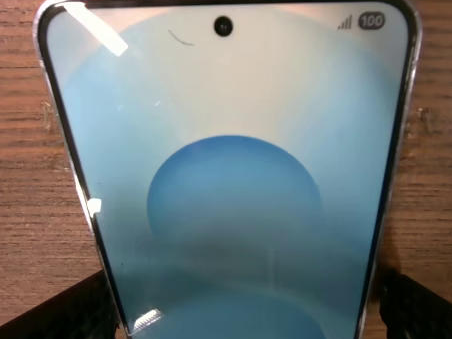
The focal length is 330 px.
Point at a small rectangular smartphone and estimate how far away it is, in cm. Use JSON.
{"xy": [230, 96], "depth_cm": 6.3}
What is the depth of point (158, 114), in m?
0.065
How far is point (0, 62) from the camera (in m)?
0.069
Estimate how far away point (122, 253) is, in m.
0.080
